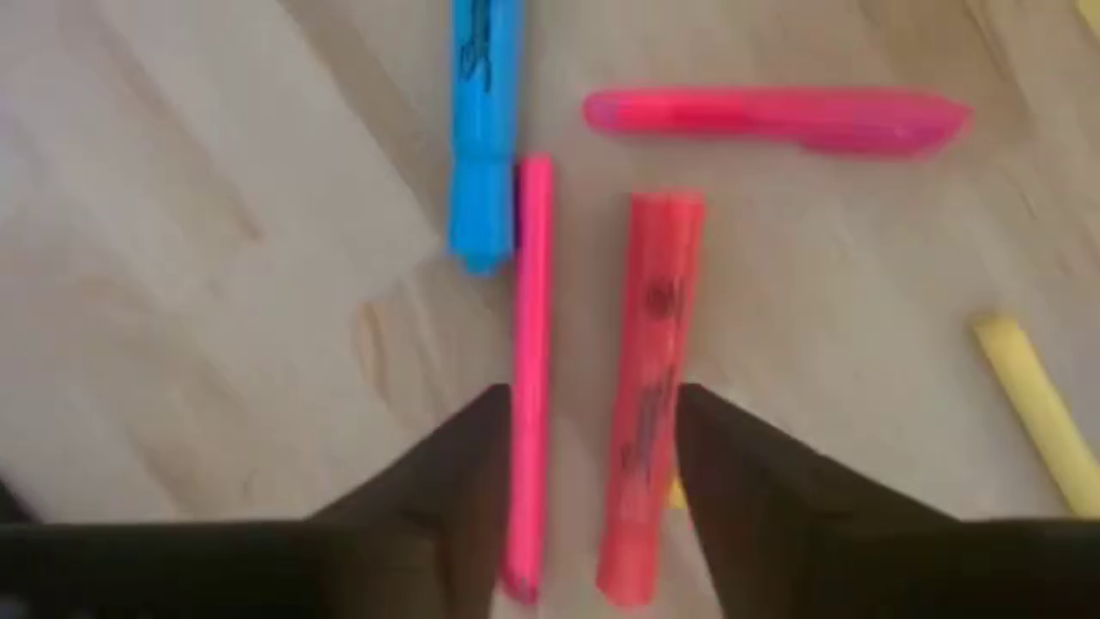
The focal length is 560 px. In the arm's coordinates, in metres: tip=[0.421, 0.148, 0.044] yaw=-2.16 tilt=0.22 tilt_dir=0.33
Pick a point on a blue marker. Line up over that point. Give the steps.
Blue marker: at (483, 128)
Going straight down, the gripper lands at: (615, 334)
Error right in the image ≈ -0.033 m
Error up in the image ≈ 0.057 m
Image right, in the arm's axes = (cos(yaw), sin(yaw)) = (cos(-2.16), sin(-2.16)) = (-0.556, -0.831)
Image up, in the arm's axes = (-sin(yaw), cos(yaw)) = (0.831, -0.556)
Move = error right * image right + error up * image up = -0.033 * (-0.556, -0.831) + 0.057 * (0.831, -0.556) = (0.066, -0.004) m
Target = tip + move = (0.421, 0.148) + (0.066, -0.004) = (0.487, 0.144) m
Length of the move = sqrt(0.066^2 + (-0.004)^2) = 0.066 m
Lined up before the move (within 0.02 m)? 0.066 >= 0.02, so no
